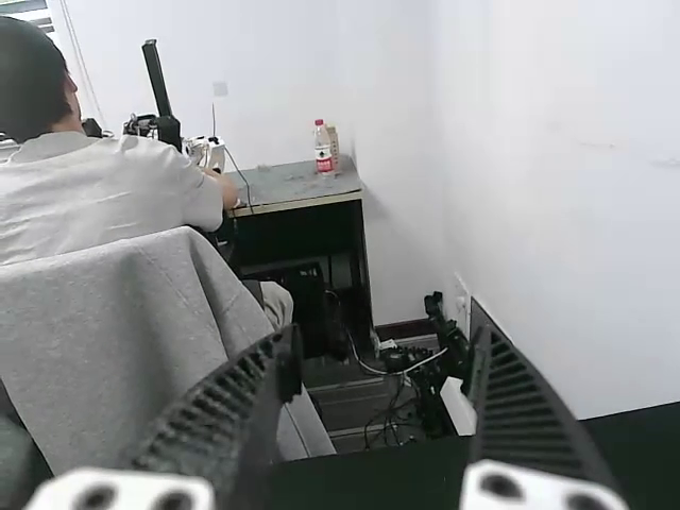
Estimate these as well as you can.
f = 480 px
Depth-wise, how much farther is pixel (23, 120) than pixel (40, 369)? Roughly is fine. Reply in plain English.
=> My estimate is 22 cm.
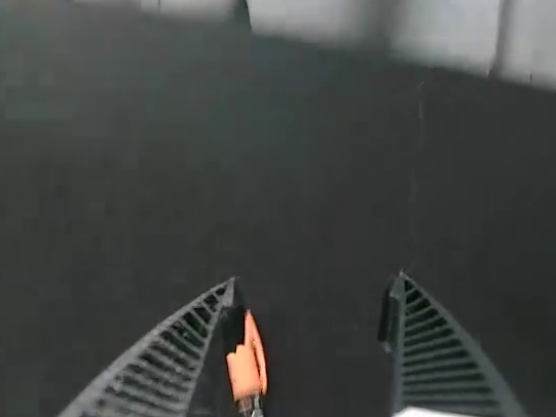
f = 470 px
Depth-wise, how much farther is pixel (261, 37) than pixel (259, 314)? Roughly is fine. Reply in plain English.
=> My estimate is 14 cm.
